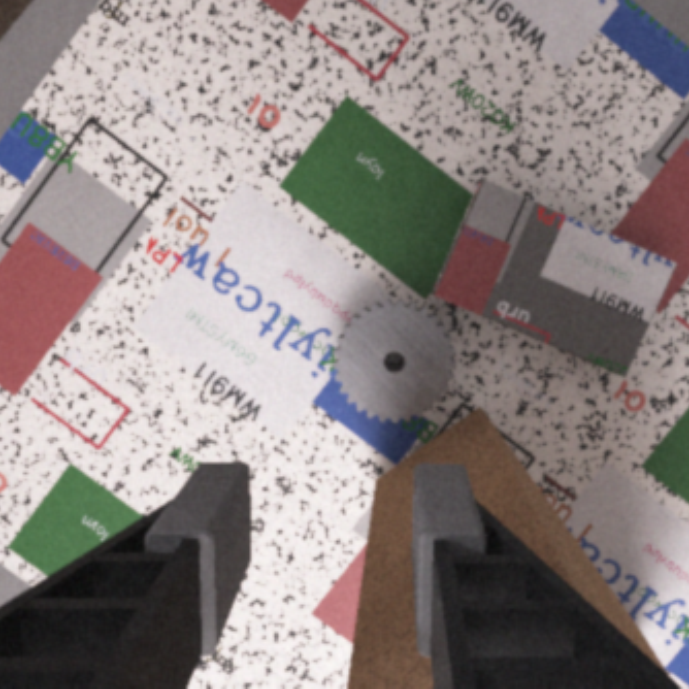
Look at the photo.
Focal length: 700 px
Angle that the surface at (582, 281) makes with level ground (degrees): 0 deg
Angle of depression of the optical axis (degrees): 82 deg
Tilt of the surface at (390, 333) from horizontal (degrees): 0 deg
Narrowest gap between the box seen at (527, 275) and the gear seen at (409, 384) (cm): 0.7 centimeters
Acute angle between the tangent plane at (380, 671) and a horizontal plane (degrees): 90 deg
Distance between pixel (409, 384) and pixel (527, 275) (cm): 6.9 centimeters
